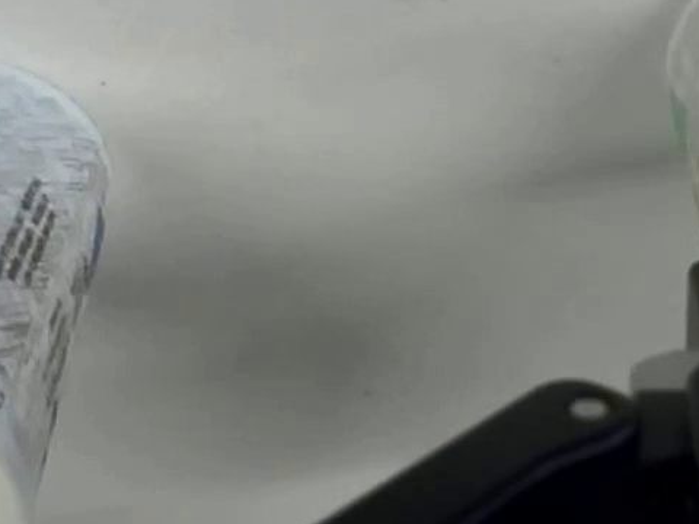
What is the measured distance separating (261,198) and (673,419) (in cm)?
18.0

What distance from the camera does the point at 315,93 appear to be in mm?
271

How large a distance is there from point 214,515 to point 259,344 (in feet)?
0.23

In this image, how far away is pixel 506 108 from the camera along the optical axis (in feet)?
0.89

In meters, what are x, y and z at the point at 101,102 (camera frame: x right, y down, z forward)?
(-0.059, -0.039, 0.277)

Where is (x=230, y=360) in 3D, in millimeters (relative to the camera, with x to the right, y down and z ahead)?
(-32, 28, 320)

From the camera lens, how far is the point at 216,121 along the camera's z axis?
0.911 ft

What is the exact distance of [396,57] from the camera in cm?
26.4

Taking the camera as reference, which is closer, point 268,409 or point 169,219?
point 169,219

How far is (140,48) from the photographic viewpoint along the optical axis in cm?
26.8

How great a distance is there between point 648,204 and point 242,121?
109 mm

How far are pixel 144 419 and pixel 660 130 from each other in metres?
0.17

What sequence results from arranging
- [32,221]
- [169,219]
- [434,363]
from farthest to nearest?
1. [434,363]
2. [169,219]
3. [32,221]

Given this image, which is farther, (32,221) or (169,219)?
(169,219)

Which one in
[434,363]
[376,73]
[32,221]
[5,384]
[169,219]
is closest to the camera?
[5,384]

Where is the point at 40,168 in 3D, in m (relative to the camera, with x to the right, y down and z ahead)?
(-0.064, -0.020, 0.244)

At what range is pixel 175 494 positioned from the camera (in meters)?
0.35

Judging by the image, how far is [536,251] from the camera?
0.29 metres

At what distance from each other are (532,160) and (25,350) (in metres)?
0.13

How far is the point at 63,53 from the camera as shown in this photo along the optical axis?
0.27 m

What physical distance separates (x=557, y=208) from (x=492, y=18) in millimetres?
58

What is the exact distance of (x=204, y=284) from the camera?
12.01 inches

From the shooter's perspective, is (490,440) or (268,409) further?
(268,409)
